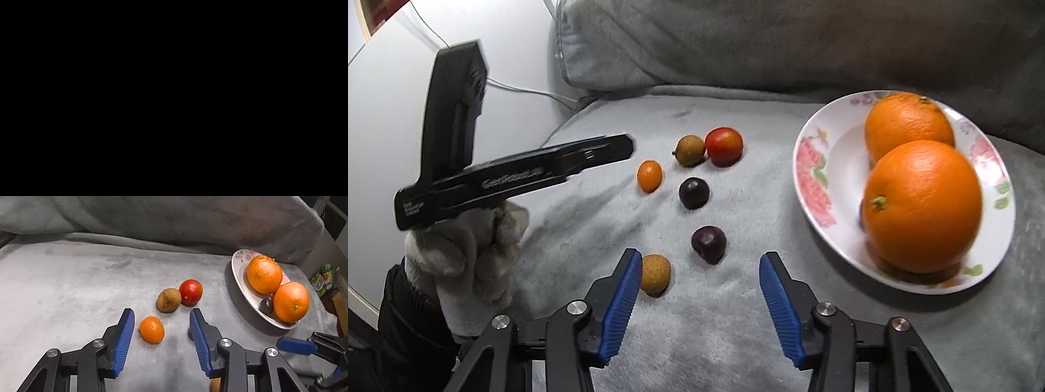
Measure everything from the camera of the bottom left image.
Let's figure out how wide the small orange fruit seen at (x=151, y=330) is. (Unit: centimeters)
Close to 2.9 centimeters.

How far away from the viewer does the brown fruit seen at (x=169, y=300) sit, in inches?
Maybe 7.0 inches.

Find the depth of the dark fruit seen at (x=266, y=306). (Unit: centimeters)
The camera is 21.2 centimeters from the dark fruit seen at (x=266, y=306).

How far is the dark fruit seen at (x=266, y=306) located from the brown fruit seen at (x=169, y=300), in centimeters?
Best guess: 16.4 centimeters.

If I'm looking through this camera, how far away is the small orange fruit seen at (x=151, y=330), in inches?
The depth is 5.9 inches.

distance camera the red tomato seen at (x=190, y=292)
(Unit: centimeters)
About 19.1 centimeters from the camera.

